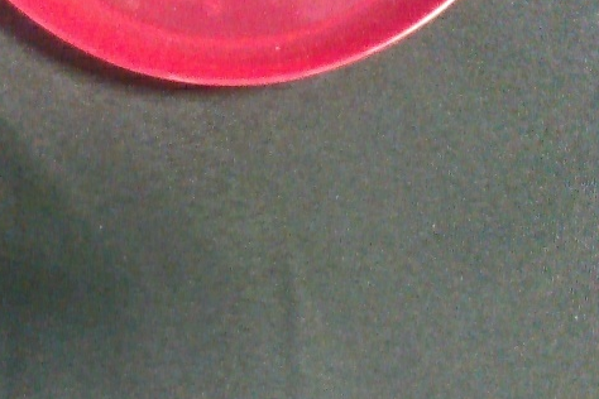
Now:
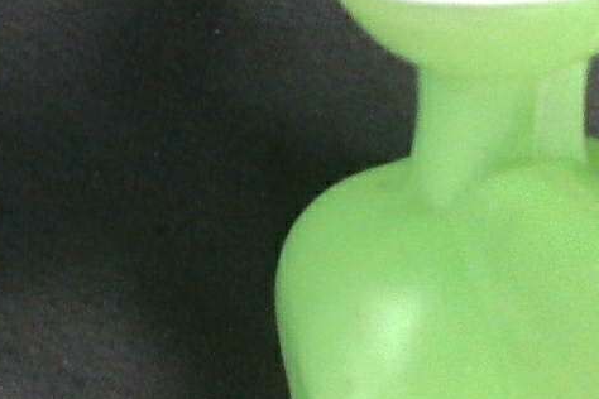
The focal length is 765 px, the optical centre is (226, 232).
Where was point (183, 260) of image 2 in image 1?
out of view
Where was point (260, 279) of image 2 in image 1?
out of view
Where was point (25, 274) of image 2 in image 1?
out of view
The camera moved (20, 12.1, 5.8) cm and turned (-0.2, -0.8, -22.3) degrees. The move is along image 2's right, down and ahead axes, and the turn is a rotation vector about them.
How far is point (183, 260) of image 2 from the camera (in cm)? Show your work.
Same point in image 1: out of view, so can't triangulate
Depth ≈ 17.1 cm
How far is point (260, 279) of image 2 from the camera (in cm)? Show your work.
Same point in image 1: out of view, so can't triangulate
Depth ≈ 17.1 cm
